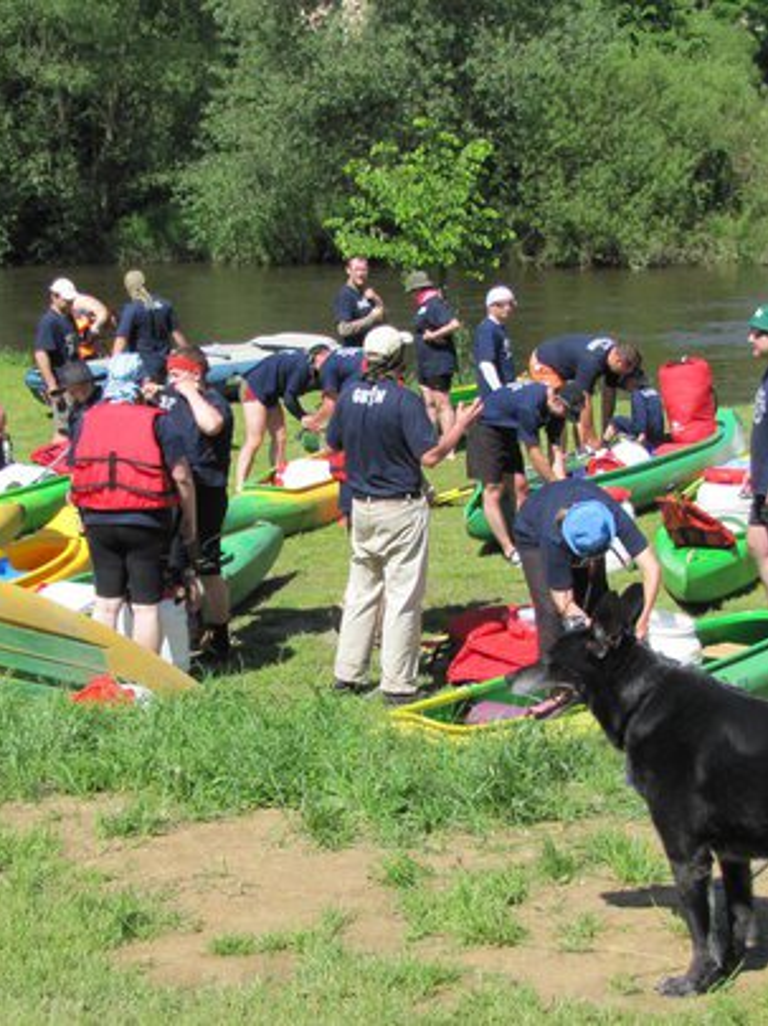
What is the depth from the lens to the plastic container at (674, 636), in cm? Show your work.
Edge pixels: (679, 610), (679, 663)
Physical size parallel to the image plane: about 26.3 cm
Size in the image = 663 - 610 = 53 px
Focal length: about 1760 px
Depth = focal length * physical size / size in the image = 1760 * 26.3 / 53 = 873.4 cm
